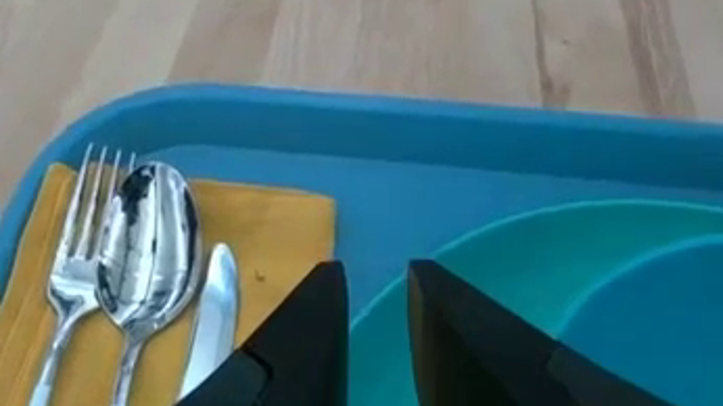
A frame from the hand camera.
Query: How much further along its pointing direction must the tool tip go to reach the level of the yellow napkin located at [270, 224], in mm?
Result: about 150mm
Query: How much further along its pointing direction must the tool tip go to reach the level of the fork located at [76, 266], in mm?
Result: about 133mm
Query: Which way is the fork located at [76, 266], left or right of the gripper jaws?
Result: left
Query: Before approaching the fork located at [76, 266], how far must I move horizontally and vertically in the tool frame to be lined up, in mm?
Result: left: 99mm / down: 70mm
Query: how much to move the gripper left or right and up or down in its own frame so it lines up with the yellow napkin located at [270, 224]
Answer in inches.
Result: left: 1.0in / down: 2.4in
